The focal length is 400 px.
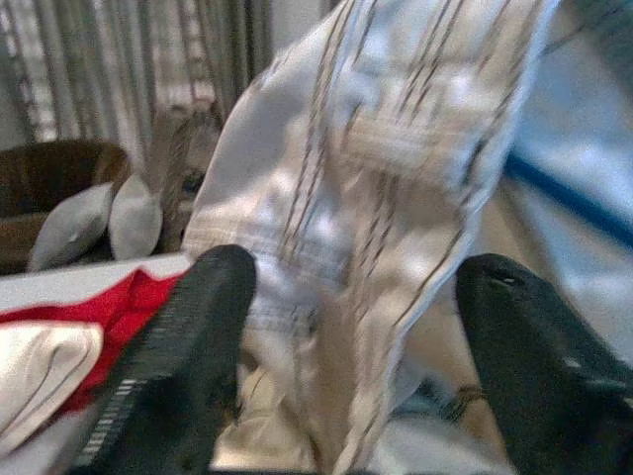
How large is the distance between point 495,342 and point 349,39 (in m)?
0.09

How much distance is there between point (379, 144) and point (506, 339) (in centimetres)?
5.6

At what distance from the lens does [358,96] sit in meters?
0.11

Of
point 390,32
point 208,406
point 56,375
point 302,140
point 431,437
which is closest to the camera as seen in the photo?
point 208,406

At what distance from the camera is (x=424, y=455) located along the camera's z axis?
0.23 m

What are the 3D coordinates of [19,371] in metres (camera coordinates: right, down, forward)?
(-0.236, 0.106, 0.312)

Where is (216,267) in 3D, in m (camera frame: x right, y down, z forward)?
(-0.022, 0.007, 0.087)

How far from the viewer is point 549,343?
0.07 meters

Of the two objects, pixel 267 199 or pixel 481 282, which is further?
pixel 267 199

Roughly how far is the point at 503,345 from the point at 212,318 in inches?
2.19

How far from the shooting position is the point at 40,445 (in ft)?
1.06

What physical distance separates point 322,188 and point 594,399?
0.09m

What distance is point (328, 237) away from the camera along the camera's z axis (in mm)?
134

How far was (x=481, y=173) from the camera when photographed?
0.288 ft

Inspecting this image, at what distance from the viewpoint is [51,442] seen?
327 millimetres

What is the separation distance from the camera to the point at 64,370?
0.33 m

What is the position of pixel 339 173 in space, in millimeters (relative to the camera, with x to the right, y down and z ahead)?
(6, -19, 124)

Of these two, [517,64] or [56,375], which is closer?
[517,64]

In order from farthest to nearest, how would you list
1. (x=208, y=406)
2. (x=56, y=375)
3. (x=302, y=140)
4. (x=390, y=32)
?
(x=56, y=375), (x=302, y=140), (x=390, y=32), (x=208, y=406)

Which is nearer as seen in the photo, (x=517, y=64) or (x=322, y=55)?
(x=517, y=64)

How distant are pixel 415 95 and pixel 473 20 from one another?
0.067ft

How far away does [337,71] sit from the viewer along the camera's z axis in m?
0.12
